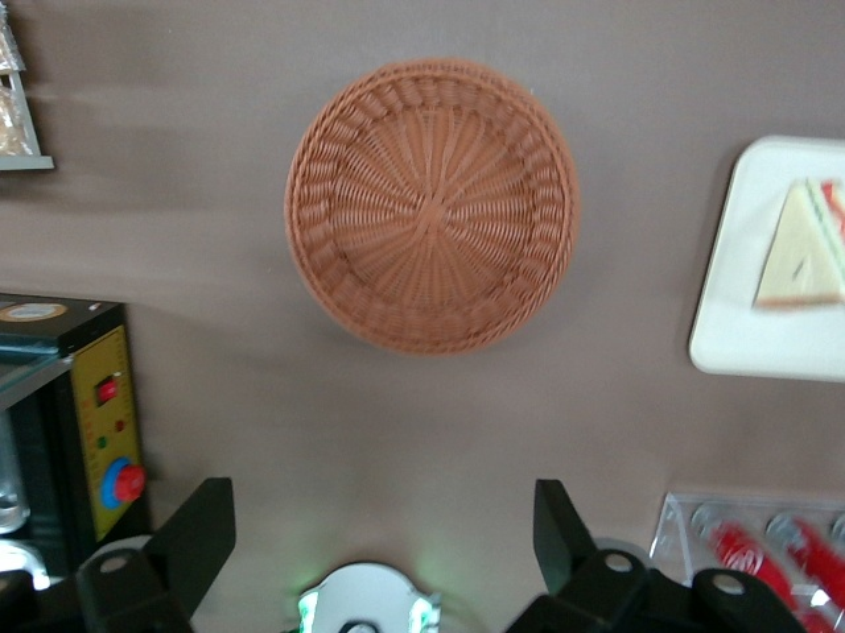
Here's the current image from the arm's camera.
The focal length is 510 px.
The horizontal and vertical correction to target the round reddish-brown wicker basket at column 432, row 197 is 0.021 m right and 0.121 m up.
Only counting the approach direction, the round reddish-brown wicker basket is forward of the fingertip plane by 0.408 m.
